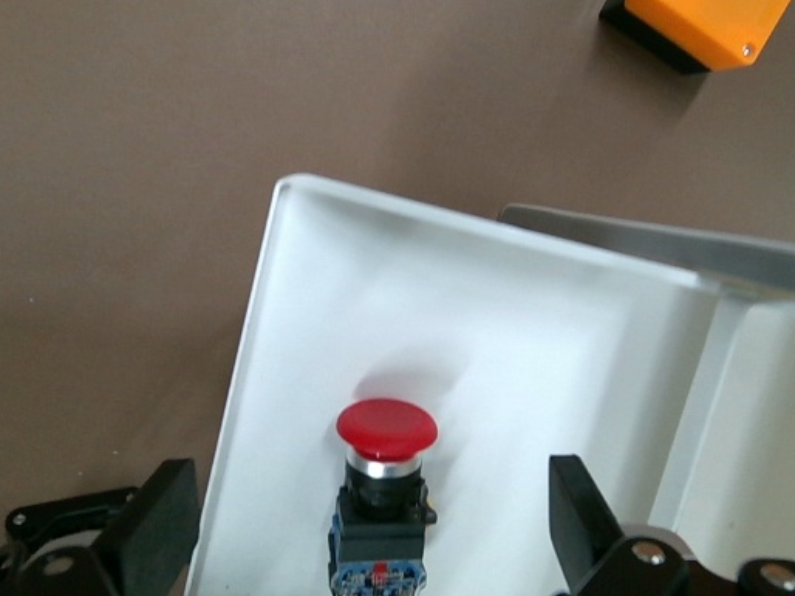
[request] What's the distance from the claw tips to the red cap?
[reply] 5.5 cm
